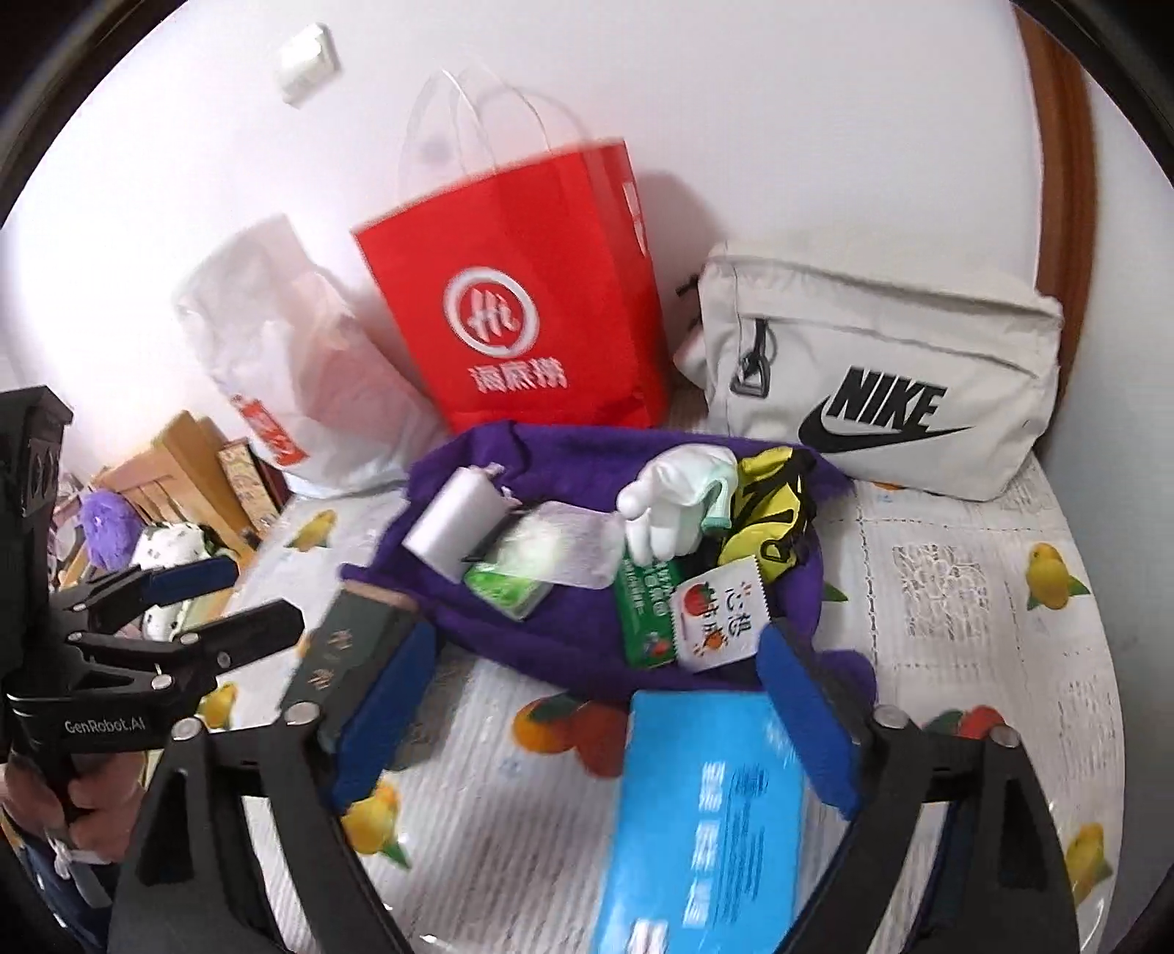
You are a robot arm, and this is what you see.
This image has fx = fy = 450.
Prompt: Could you figure out which of the purple cloth at <552, 459> and the pale Nike bag at <902, 359> is farther away? Format: JSON
Response: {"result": "purple cloth"}

Prompt: How broad is the white glove at <679, 498>? (in centimeters) Format: JSON
Response: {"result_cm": 8.2}

Prompt: How far apart, point to point, are the purple cloth at <552, 459> and the yellow pouch at <772, 511>? (in centimeters) Format: JSON
Response: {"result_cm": 22.1}

